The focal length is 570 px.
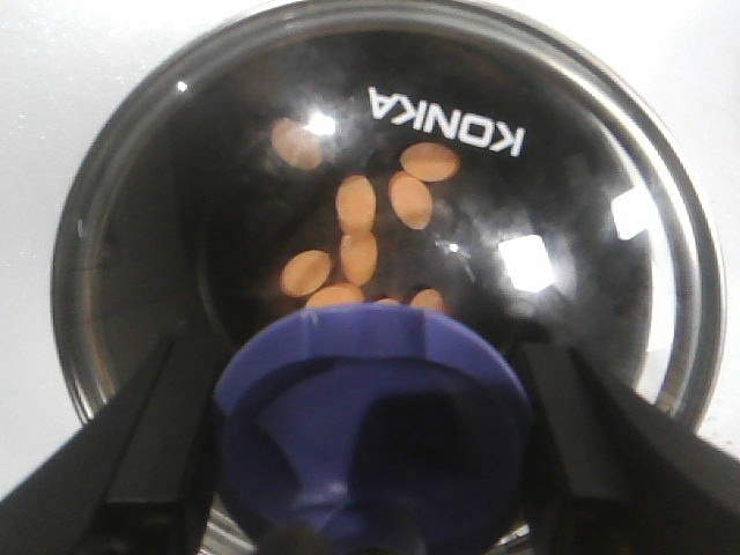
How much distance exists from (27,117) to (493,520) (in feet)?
0.844

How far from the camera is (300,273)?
0.209m

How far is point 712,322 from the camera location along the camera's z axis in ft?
0.471

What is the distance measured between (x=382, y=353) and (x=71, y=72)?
0.231 meters

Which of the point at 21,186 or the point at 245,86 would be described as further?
the point at 21,186

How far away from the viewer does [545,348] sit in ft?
0.344

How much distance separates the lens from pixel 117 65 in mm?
253

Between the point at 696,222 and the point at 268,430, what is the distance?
11.6 cm

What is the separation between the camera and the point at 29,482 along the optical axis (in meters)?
0.070

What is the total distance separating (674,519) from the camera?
0.236 ft

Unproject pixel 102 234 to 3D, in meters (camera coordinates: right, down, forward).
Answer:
(-0.073, -0.005, 0.156)

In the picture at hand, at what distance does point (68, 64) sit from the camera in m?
0.252

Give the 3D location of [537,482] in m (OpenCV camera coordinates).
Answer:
(0.026, 0.037, 0.091)

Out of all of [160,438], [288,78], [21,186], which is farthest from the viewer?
[21,186]

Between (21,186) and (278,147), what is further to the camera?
(21,186)

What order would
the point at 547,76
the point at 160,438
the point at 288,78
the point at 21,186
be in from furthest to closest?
the point at 21,186, the point at 288,78, the point at 547,76, the point at 160,438

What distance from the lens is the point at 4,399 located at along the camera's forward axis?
0.876 ft

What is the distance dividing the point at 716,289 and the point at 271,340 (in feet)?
0.379

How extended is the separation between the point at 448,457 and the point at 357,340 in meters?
0.026

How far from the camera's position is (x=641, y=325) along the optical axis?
0.530ft

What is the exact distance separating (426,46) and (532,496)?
11.3 centimetres

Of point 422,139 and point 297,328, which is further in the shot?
point 422,139

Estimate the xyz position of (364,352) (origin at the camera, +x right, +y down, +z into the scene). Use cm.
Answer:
(-0.1, 1.6, 9.0)
